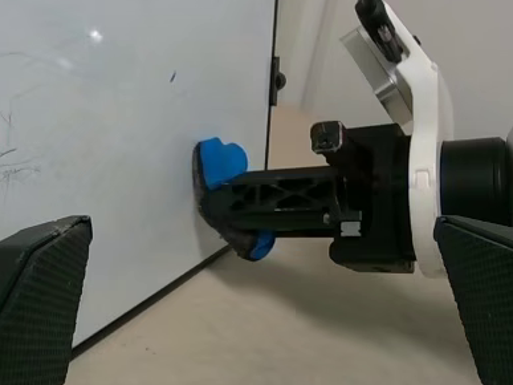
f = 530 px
The blue eraser at (x=224, y=161) is approximately 2.1 cm in width.
